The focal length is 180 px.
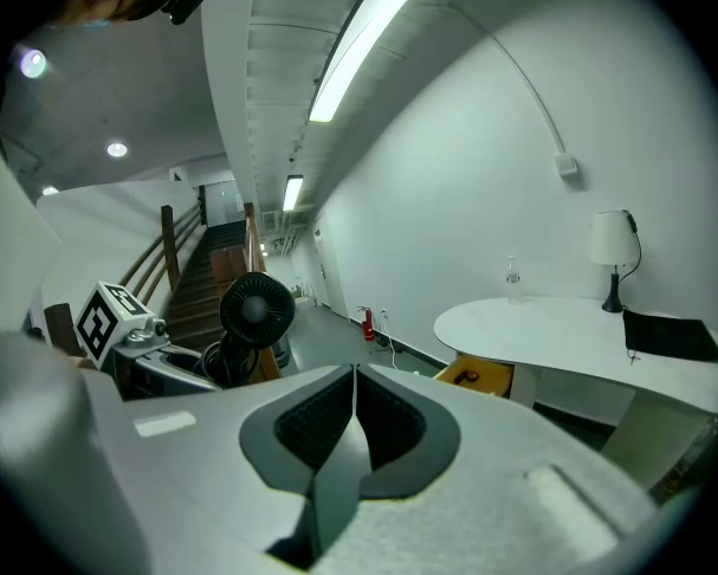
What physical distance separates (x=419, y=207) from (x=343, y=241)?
5.143ft

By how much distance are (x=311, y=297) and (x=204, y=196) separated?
3.951m

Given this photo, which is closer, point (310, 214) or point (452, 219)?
point (452, 219)

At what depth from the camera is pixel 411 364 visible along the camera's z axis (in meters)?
1.652

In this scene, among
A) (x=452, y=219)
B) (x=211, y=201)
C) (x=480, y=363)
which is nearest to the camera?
(x=480, y=363)

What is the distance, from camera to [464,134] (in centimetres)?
74.1

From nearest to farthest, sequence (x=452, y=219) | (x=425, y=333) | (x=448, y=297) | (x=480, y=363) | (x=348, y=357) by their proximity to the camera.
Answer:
(x=480, y=363)
(x=452, y=219)
(x=448, y=297)
(x=425, y=333)
(x=348, y=357)

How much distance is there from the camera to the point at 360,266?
2371mm

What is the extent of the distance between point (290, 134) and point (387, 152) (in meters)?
1.099

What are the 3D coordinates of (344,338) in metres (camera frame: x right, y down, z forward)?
(-0.210, 0.768, 2.625)

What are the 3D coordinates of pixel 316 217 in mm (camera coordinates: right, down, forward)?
(-881, -1451, 3486)

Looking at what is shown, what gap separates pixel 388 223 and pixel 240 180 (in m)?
1.937

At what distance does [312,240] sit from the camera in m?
4.129

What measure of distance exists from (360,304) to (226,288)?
207.0 centimetres

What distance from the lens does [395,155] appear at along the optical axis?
4.142 feet

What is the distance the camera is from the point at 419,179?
1.153m

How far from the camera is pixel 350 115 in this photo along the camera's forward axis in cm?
141.7

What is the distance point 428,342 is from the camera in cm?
153.8

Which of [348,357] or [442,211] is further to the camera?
[348,357]

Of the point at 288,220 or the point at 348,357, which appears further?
the point at 288,220

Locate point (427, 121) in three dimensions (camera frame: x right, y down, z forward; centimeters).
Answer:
(47.1, -111.9, 89.2)

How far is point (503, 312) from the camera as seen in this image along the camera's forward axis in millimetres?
674

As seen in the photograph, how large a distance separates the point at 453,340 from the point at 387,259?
1287 mm
